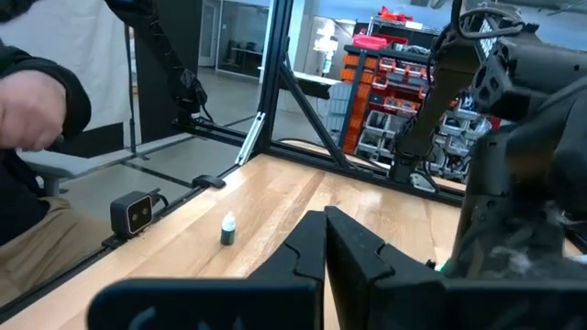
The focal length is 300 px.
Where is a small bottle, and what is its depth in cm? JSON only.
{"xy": [229, 223], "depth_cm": 41.2}
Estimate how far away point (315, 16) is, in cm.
440.2
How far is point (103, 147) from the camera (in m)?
2.33
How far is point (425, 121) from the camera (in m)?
0.60
